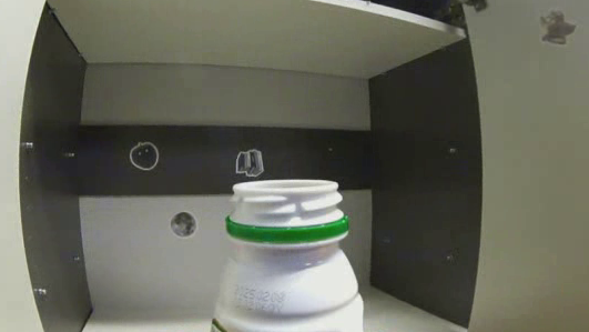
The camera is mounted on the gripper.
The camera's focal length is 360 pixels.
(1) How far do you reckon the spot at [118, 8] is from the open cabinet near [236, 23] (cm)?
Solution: ~14.5 centimeters
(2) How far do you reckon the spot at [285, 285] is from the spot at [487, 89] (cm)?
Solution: ~39.2 centimeters
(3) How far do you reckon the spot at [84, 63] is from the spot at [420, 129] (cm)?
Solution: ~54.4 centimeters
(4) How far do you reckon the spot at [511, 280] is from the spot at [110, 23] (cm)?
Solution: ~58.2 centimeters
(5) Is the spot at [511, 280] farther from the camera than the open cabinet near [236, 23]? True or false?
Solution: False
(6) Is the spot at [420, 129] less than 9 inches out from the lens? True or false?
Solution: False
